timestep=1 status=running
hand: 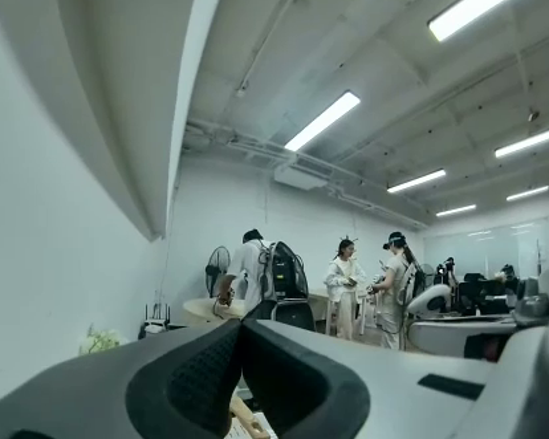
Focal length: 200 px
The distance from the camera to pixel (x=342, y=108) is 196 cm.
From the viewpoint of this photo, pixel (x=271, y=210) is 381 cm away.
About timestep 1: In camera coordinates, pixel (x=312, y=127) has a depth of 230 cm.
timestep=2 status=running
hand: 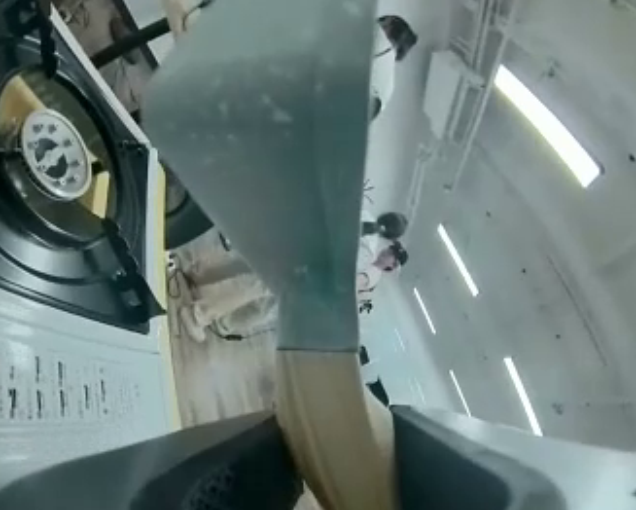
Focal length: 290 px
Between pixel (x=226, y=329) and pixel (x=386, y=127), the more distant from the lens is pixel (x=386, y=127).
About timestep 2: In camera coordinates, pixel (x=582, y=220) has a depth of 212 cm.
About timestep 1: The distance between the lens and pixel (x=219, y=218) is 329 cm.
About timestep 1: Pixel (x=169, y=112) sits 36 cm from the camera.
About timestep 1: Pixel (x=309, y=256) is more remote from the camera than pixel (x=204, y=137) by 123 cm.
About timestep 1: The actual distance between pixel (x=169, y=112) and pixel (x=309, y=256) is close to 390 cm.
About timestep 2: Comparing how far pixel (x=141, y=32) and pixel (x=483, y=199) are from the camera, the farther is pixel (x=483, y=199).
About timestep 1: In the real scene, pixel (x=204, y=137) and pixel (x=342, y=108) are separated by 196 cm, point to point.
